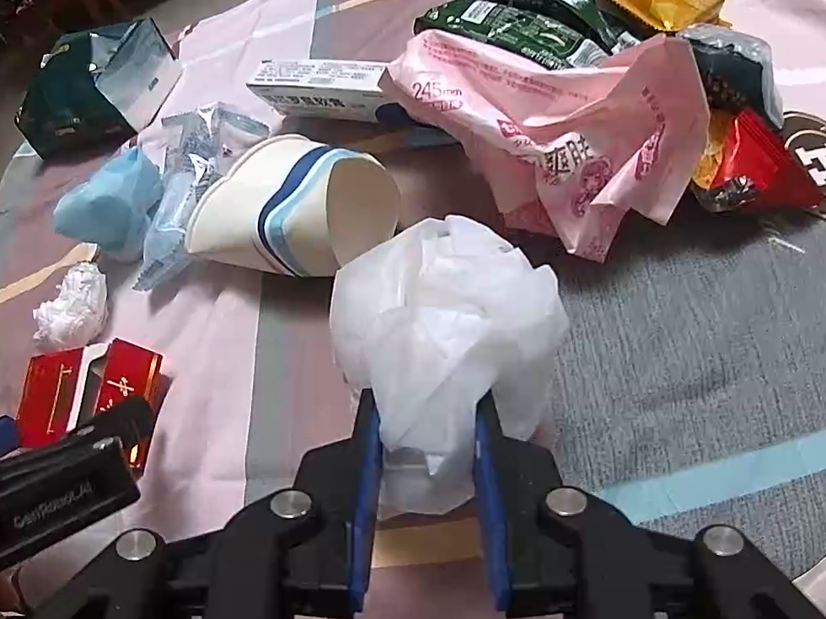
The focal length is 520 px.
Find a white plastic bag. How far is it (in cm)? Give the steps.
Location: (444, 314)
Edge pixels: (360, 388), (567, 326)
Span in the image = √((567 - 360)² + (388 - 326)²) = 216 px
Real span ≈ 5.6 cm
Distance from the camera = focal length × real span / span in the image = 520 × 5.6 / 216 = 13.5 cm
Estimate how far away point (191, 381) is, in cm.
22.3
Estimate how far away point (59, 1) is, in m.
1.760
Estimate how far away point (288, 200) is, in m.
0.209
